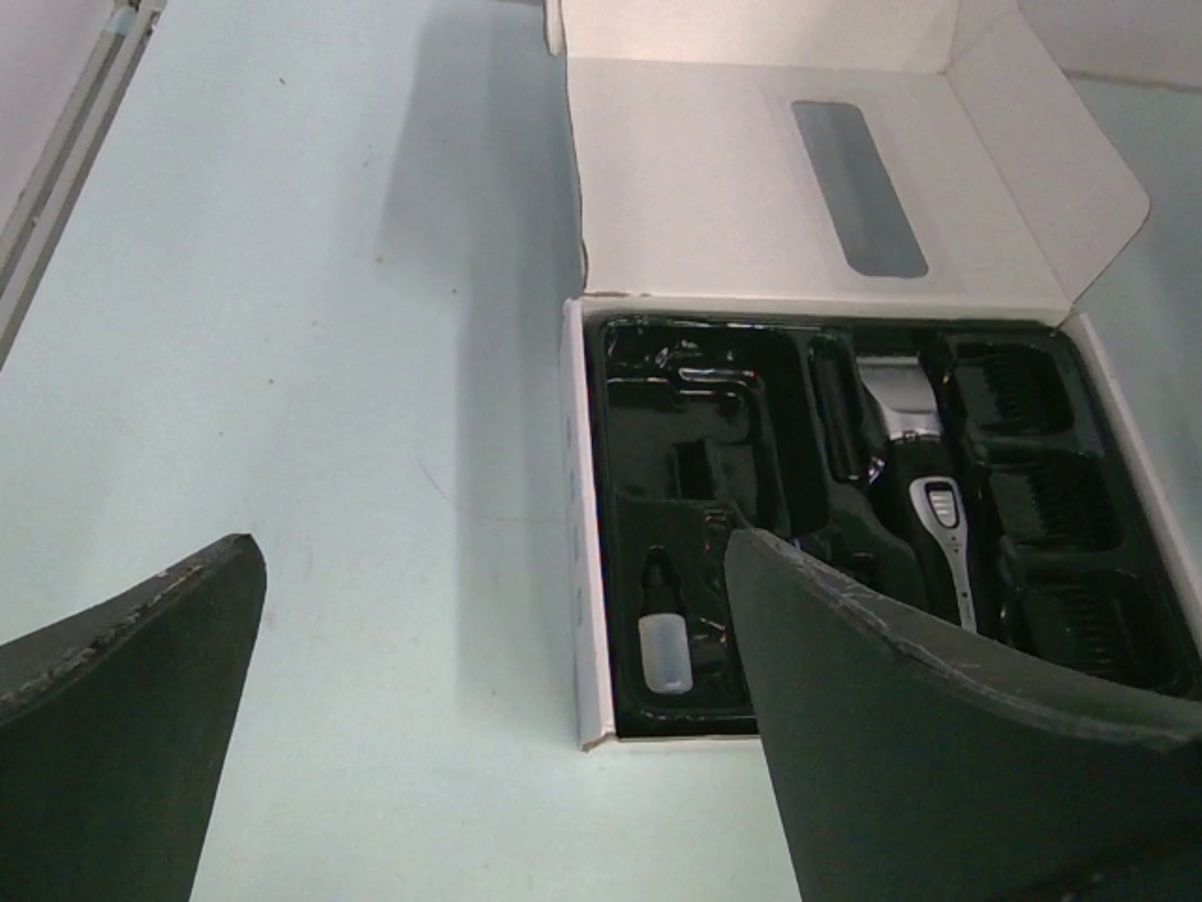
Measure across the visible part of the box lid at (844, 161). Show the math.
True size: about 27.4 cm
Endpoints: (577, 161), (1122, 161)
Size in the image = 1122 - 577 = 545 px
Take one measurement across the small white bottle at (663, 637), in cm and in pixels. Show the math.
True size: about 5.8 cm
Endpoints: (654, 555), (670, 693)
Size in the image = sqrt((670 - 654)^2 + (693 - 555)^2) = 139 px
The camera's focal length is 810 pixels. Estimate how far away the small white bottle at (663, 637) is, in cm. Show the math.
Distance = focal length * true size / size in the image = 810 * 5.8 / 139 = 33.8 cm
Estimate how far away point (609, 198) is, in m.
0.438
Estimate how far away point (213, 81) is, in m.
0.531
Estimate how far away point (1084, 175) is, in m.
0.414
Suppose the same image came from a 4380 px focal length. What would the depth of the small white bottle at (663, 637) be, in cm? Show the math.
Distance = focal length * true size / size in the image = 4380 * 5.8 / 139 = 182.8 cm
